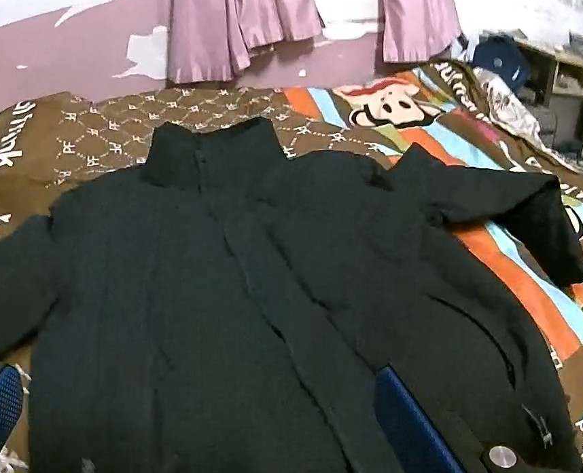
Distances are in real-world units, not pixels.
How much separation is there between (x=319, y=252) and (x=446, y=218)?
8.69 inches

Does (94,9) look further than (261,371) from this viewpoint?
Yes

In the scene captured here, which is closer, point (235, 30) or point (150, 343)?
point (150, 343)

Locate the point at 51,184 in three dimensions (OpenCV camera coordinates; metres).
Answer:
(-0.413, -0.095, 0.630)

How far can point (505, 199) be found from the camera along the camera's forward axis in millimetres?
589

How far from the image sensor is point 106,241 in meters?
0.429

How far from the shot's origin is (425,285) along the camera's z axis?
1.588ft

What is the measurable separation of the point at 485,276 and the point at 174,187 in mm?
414

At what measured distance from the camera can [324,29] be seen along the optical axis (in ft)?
3.805

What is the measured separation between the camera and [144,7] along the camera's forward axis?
3.091ft

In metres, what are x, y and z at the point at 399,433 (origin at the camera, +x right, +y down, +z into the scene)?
(0.030, 0.049, 0.096)

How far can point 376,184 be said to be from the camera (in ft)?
2.033

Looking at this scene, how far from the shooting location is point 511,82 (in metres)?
1.176

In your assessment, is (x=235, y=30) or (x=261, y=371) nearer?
(x=261, y=371)

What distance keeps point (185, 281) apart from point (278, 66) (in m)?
0.947

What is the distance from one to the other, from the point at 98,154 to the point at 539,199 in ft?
2.573

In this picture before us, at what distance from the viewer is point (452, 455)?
73 millimetres

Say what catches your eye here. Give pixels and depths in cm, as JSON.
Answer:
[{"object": "large dark jacket", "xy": [225, 333], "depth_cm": 36.7}]
